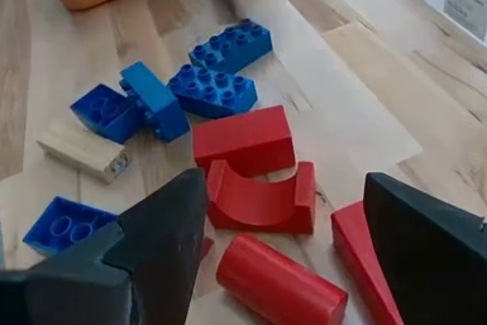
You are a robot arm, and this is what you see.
- the blue brick at (233, 49) left-right relation to gripper: left
- remaining stroke from fingertips to the red cylinder (centimeters): 5.3
- sideways move to the red arch-shaped block at (252, 205) (centimeters; use signs: + is left): 1.2
